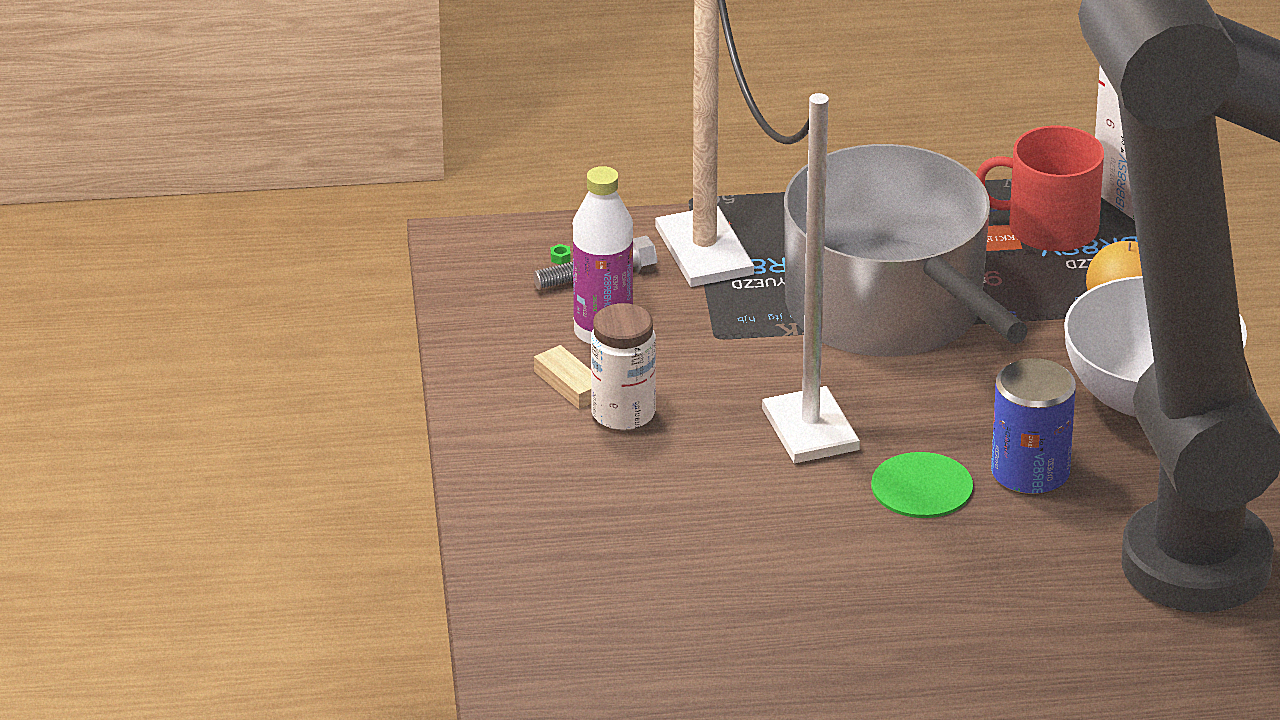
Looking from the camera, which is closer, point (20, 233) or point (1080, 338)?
point (1080, 338)

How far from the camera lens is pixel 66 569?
554.4 cm

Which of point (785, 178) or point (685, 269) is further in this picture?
point (785, 178)

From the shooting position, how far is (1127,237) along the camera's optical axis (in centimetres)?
494.5

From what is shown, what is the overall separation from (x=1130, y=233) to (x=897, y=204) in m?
0.241

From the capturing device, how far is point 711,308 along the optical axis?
15.910ft

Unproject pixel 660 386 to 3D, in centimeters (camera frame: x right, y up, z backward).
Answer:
(2.0, -2.5, -474.9)

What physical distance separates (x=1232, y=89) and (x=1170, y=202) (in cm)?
13.2

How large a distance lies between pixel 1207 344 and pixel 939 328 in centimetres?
50.7

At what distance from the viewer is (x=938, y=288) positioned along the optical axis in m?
4.750

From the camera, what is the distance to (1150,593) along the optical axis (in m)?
4.482

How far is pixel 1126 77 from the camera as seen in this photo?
410.4 centimetres

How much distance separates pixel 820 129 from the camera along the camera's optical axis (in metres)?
4.474

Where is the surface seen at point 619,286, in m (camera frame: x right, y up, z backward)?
(-0.020, 0.071, -4.764)

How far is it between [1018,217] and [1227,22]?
2.624 feet

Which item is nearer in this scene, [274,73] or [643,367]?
[643,367]

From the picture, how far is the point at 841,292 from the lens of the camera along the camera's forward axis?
187.09 inches
